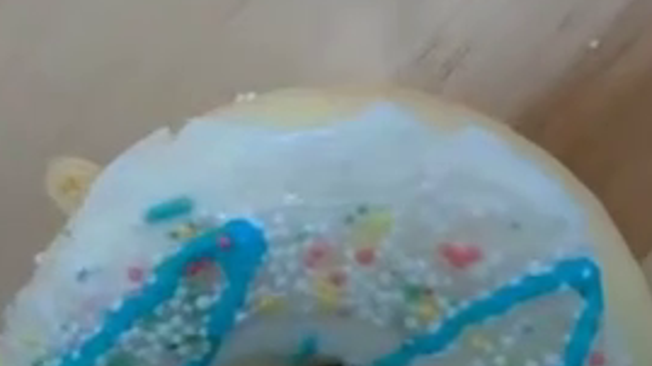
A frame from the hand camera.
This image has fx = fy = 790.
[request] How much farther from the camera is the point at 250,88 than the white donut at 335,330? A rough figure will do.
[reply] About 34 mm further away.
[request] What distance separates the point at 369,163 from the camera? A rough figure will do.
[reply] The depth is 79 mm.
[request] does the camera sit more than 54 mm from the point at 546,69
Return a boolean.
[reply] True
[request] Camera-wise, the point at 59,18 or the point at 517,287, which is closer?
[reply] The point at 517,287 is nearer.
[request] Compute the depth of the point at 78,59 in camera coordinates. A rough figure will do.
[reply] Roughly 121 mm.
